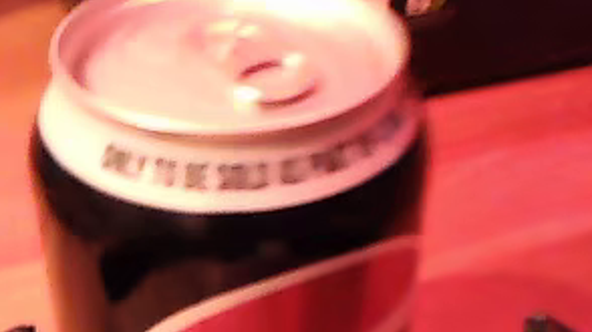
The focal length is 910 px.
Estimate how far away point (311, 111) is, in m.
0.12
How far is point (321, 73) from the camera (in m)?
0.13
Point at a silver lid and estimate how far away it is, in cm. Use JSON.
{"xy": [204, 53], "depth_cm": 13.8}
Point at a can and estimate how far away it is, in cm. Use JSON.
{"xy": [230, 133], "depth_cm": 11.8}
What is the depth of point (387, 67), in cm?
13.4
